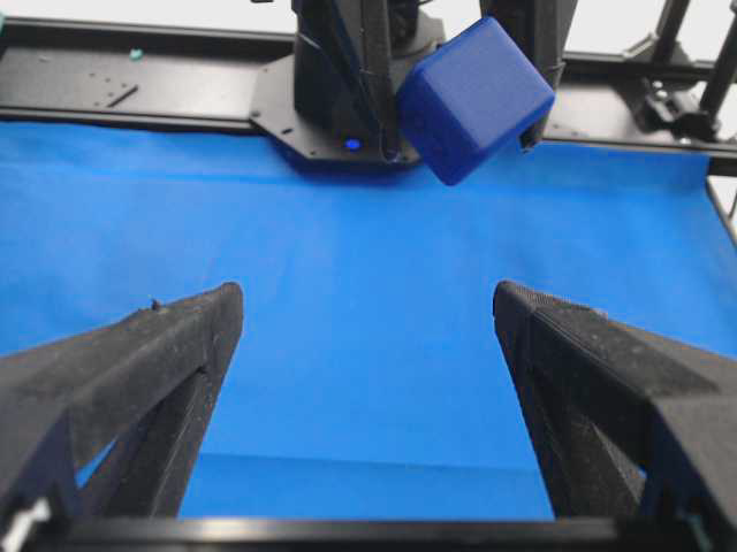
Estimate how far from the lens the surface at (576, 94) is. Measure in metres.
0.764 metres
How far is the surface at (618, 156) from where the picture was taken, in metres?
0.641 metres
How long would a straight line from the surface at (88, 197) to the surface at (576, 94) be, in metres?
0.495 metres
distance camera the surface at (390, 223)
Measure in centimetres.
59.6 centimetres
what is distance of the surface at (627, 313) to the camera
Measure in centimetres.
54.0 centimetres
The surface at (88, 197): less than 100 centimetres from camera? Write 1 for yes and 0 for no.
1
